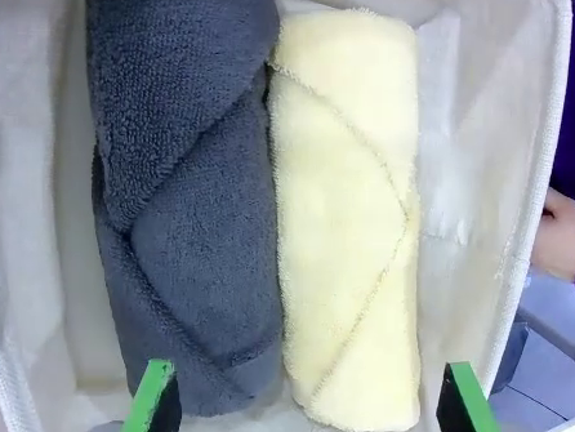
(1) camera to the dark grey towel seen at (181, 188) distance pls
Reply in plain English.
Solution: Approximately 17.8 centimeters.
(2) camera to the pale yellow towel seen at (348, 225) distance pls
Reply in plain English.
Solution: Approximately 21.7 centimeters.
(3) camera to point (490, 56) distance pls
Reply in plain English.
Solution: Approximately 21.0 centimeters.
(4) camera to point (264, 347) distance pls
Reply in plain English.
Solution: Approximately 22.1 centimeters.
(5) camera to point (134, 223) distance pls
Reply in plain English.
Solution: Approximately 18.4 centimeters.
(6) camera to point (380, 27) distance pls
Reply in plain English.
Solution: Approximately 19.9 centimeters.
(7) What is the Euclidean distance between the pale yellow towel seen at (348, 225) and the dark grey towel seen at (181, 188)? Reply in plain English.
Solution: They're about 8.1 centimeters apart.
